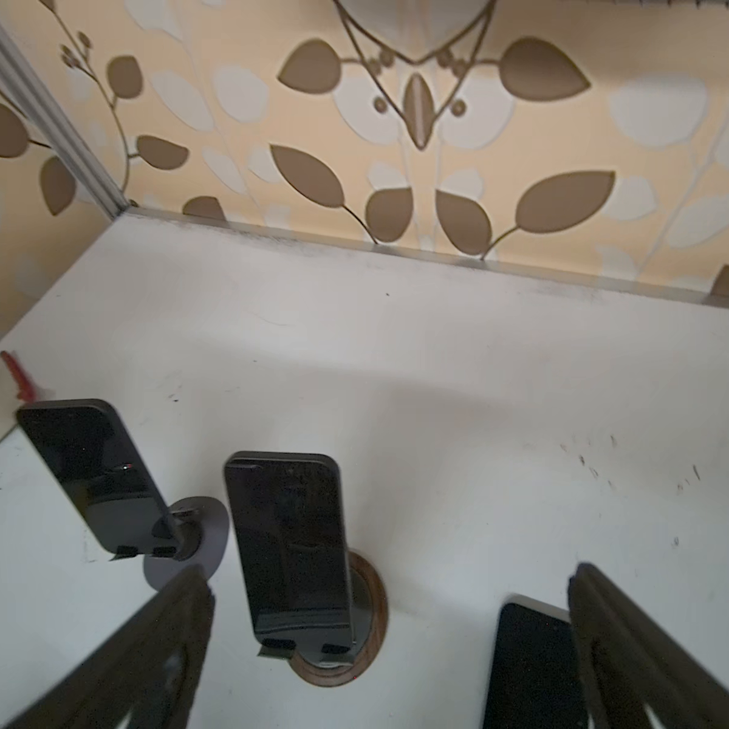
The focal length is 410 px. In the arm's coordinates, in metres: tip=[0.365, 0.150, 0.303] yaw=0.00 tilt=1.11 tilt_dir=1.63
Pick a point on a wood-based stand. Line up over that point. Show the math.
Wood-based stand: at (370, 596)
Spot straight below the gripper: (427, 651)
Error right in the picture ≈ -0.045 m
Error up in the picture ≈ 0.036 m
Picture right, in the arm's axes = (cos(yaw), sin(yaw)) = (cos(0.00), sin(0.00)) = (1.000, 0.000)
Picture up, in the arm's axes = (-sin(yaw), cos(yaw)) = (0.000, 1.000)
Move = error right × picture right + error up × picture up = -0.045 × (1.000, 0.000) + 0.036 × (0.000, 1.000) = (-0.045, 0.036) m
Target = tip + move = (0.365, 0.150) + (-0.045, 0.036) = (0.320, 0.186) m
Distance to move = √((-0.045)² + 0.036²) = 0.058 m
Already lined up (within 0.02 m)? 0.058 ≥ 0.02, so no
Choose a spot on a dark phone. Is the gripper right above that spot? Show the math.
Dark phone: at (79, 436)
Spot straight below the gripper: (427, 651)
Error right in the picture ≈ -0.227 m
Error up in the picture ≈ 0.110 m
Picture right, in the arm's axes = (cos(yaw), sin(yaw)) = (cos(0.00), sin(0.00)) = (1.000, 0.000)
Picture up, in the arm's axes = (-sin(yaw), cos(yaw)) = (0.000, 1.000)
Move = error right × picture right + error up × picture up = -0.227 × (1.000, 0.000) + 0.110 × (0.000, 1.000) = (-0.227, 0.110) m
Target = tip + move = (0.365, 0.150) + (-0.227, 0.110) = (0.138, 0.260) m
Distance to move = √((-0.227)² + 0.110²) = 0.252 m
Lined up (within 0.02 m)? 0.252 ≥ 0.02, so no
